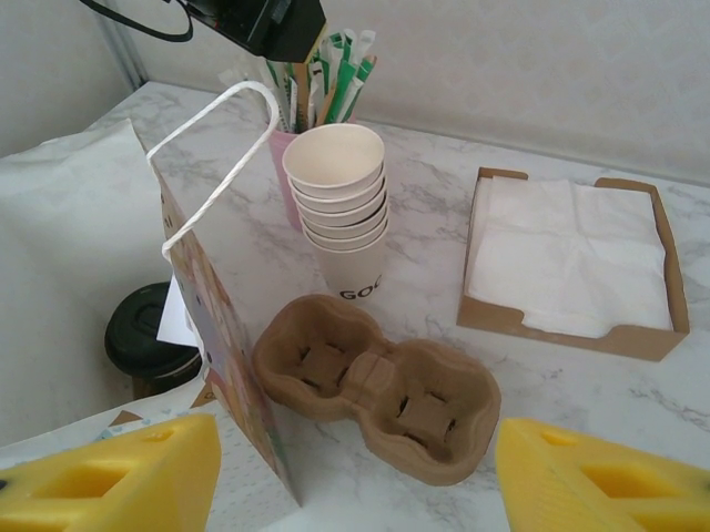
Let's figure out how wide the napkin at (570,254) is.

roughly 19.7 cm

